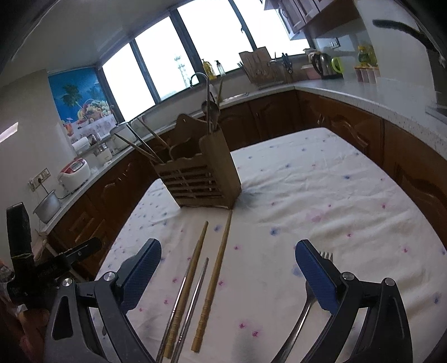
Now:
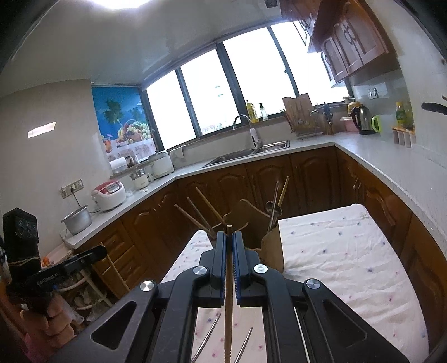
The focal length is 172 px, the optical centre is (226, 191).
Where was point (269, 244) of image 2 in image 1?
[210, 146]
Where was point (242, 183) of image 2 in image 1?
hidden
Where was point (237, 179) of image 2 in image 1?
hidden
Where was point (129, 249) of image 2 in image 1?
[100, 224]
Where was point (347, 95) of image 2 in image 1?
[307, 47]
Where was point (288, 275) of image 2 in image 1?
[247, 193]
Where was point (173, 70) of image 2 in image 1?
[128, 43]
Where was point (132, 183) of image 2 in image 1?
[96, 159]
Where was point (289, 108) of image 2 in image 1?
[246, 61]
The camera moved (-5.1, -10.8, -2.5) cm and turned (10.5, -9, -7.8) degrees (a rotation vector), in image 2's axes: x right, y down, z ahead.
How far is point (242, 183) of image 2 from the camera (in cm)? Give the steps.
Same point in image 1: hidden, so can't triangulate
Estimated depth ≈ 126.0 cm
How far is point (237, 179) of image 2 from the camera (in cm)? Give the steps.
Same point in image 1: hidden, so can't triangulate
Estimated depth ≈ 126.1 cm
